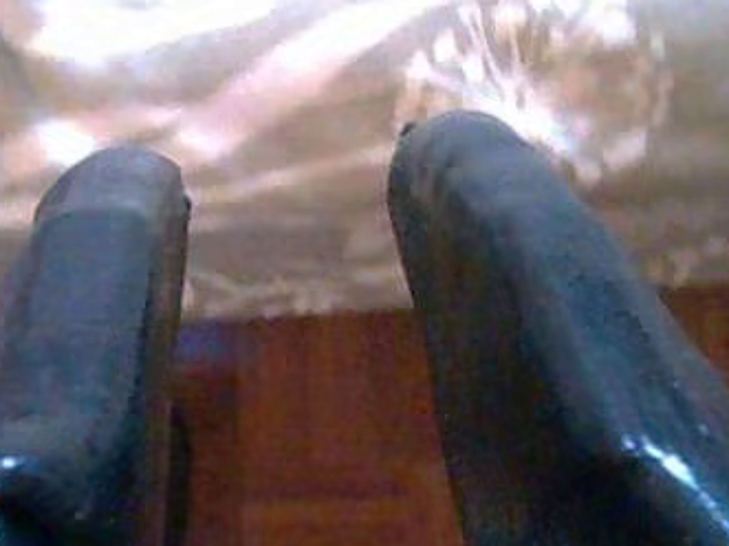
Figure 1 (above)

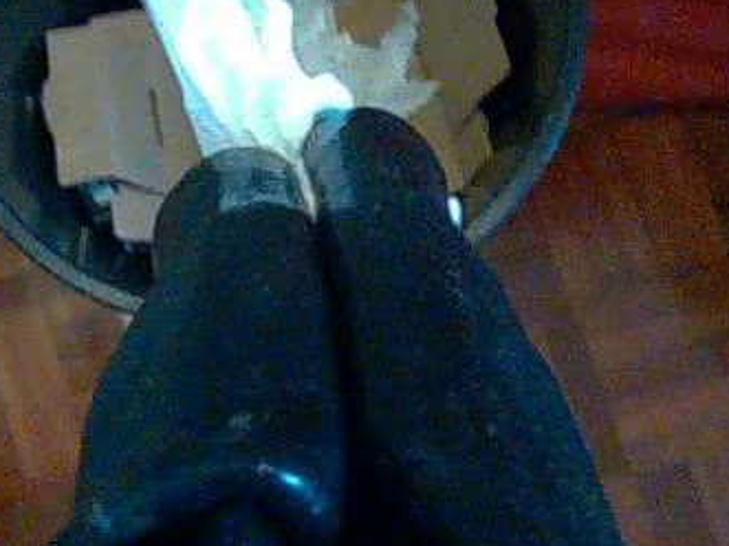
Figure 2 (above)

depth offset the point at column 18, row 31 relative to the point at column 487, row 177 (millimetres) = 61
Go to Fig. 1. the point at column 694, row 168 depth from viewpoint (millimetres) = 322
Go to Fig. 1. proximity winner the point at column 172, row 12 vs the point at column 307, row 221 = point at column 172, row 12
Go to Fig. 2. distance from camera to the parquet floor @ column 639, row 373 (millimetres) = 673
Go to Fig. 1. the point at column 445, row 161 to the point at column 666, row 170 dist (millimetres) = 256
